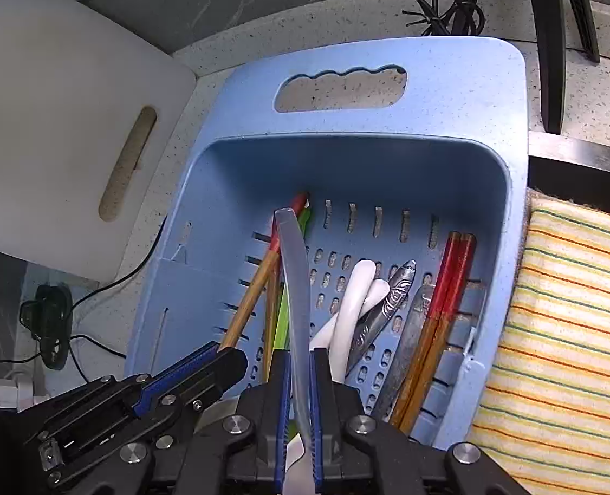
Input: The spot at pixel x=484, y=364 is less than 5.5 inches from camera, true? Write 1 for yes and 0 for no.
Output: 1
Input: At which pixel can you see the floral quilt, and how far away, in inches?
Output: can't see any floral quilt
